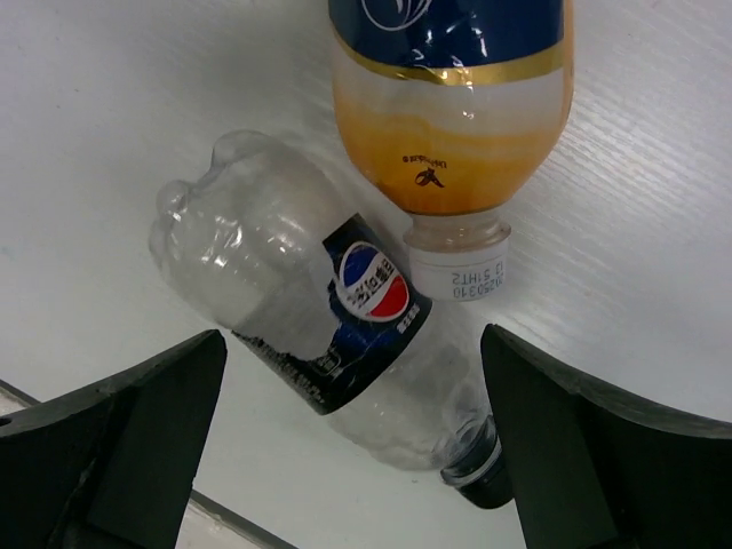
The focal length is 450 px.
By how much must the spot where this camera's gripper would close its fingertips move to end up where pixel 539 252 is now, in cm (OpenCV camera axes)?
(6.9, -2.9, 2.0)

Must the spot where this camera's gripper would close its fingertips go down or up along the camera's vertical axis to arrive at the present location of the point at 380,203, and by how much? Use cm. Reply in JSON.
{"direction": "up", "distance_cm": 4.8}

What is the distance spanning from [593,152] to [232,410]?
0.618ft

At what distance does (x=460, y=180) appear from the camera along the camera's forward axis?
4.38 inches

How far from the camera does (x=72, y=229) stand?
0.645 feet

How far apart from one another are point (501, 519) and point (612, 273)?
129 millimetres

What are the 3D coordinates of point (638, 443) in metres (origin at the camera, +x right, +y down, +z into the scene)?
(0.037, 0.023, 0.062)

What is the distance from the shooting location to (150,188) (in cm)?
18.4

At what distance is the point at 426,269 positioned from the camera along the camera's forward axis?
0.427ft

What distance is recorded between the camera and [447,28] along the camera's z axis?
0.317ft

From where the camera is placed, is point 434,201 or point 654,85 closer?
point 434,201

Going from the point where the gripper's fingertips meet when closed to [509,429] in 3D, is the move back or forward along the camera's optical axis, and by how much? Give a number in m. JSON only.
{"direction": "back", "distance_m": 0.030}

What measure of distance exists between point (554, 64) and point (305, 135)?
94 millimetres

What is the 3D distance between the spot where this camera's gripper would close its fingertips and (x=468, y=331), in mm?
58

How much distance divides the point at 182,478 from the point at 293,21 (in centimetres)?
14.8

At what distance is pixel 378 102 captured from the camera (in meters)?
0.109

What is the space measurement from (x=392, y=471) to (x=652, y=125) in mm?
178

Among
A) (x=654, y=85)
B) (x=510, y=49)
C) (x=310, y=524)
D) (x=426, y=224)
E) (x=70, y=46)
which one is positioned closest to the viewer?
(x=510, y=49)

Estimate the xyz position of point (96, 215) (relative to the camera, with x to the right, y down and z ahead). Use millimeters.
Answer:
(-117, -27, 192)

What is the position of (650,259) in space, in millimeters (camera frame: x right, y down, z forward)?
(103, -7, 164)

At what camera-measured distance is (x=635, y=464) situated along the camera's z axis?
0.062 meters

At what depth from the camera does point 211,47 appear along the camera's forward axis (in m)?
0.162

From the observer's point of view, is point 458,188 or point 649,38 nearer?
point 458,188

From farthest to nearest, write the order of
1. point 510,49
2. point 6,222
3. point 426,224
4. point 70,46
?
point 6,222 > point 70,46 > point 426,224 > point 510,49

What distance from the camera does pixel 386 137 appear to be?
4.40 inches

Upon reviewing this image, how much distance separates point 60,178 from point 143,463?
15.0 cm

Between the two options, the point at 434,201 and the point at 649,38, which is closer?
the point at 434,201
